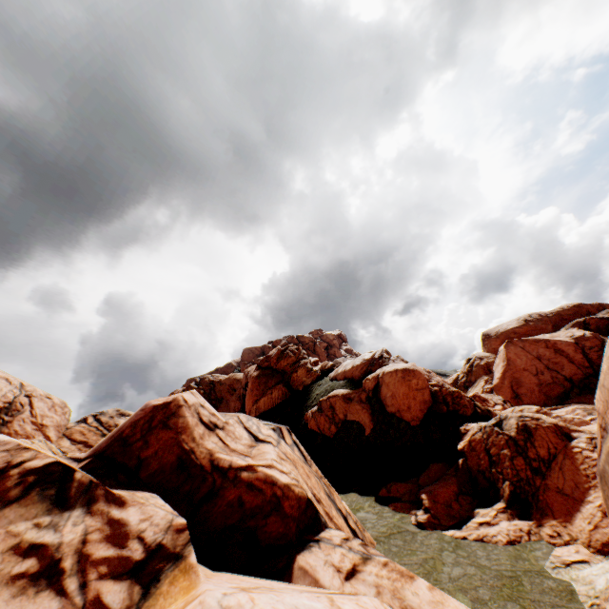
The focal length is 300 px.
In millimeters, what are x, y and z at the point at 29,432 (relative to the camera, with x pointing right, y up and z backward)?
(-55474, -25862, -61531)

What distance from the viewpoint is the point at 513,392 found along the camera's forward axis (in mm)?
45750

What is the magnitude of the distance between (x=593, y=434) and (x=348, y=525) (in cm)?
1557

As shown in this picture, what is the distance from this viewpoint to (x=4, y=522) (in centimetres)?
570

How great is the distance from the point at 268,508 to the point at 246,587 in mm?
4005

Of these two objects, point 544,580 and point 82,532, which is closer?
point 82,532

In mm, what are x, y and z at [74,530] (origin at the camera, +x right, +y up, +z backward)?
(-4534, -4459, -6008)

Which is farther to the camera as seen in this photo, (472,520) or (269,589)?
(472,520)

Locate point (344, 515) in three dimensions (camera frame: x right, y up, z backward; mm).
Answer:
(1915, -9983, -14422)

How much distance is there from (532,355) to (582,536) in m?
43.3

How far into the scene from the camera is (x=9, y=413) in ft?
194

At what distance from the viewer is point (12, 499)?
19.7 ft

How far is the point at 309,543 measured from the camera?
902 cm

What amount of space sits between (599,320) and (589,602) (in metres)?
60.0

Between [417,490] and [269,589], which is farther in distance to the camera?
[417,490]

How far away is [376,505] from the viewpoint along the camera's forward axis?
2030cm

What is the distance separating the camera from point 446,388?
29609mm

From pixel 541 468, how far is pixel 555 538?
392 cm

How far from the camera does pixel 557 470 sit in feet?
55.4

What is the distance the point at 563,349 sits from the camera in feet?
161

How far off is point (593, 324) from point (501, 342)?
14.3m

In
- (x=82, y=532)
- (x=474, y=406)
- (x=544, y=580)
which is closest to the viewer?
(x=82, y=532)

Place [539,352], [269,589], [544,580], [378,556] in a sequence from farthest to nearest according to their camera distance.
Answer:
[539,352], [544,580], [378,556], [269,589]
